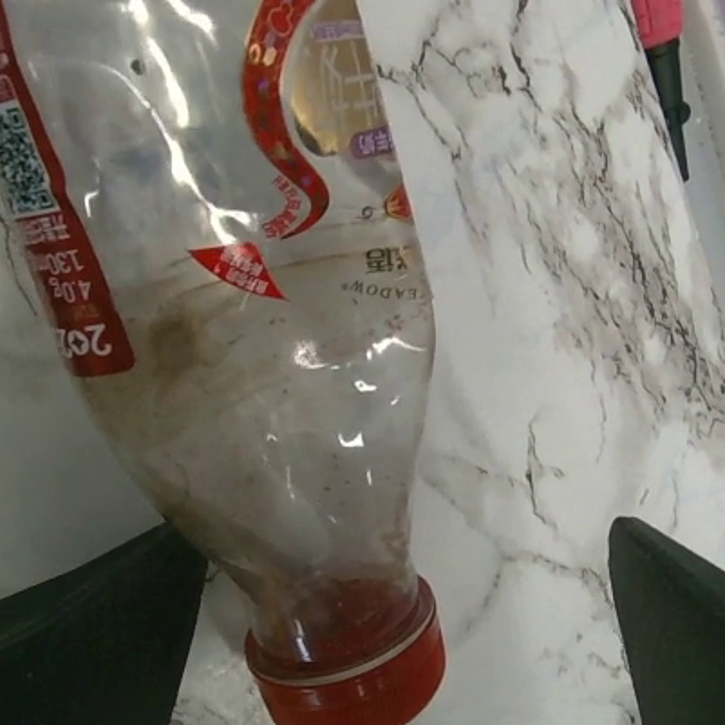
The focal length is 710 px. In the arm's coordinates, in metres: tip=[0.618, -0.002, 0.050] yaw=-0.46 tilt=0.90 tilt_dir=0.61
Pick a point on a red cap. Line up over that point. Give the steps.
Red cap: pixel (357, 709)
Where the gripper would land: (406, 532)
Error right in the image ≈ -0.016 m
Error up in the image ≈ -0.030 m
Image right, in the arm's axes = (cos(yaw), sin(yaw)) = (cos(-0.46), sin(-0.46)) = (0.896, -0.444)
Image up, in the arm's axes = (-sin(yaw), cos(yaw)) = (0.444, 0.896)
Move = error right * image right + error up * image up = -0.016 * (0.896, -0.444) + (-0.030) * (0.444, 0.896) = (-0.028, -0.020) m
Goal = tip + move = (0.618, -0.002) + (-0.028, -0.020) = (0.590, -0.022) m
Distance to move = sqrt((-0.028)^2 + (-0.020)^2) = 0.034 m
Lined up to begin with (within 0.02 m)? 0.034 >= 0.02, so no
